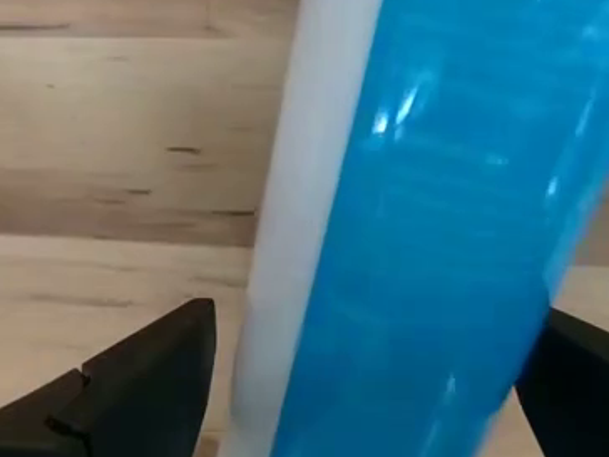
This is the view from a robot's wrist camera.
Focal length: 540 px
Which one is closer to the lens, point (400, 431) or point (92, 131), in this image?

Point (400, 431).

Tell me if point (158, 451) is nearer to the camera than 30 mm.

No.

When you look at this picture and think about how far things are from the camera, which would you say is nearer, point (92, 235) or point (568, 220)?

Point (568, 220).

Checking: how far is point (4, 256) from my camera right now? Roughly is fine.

132 mm.

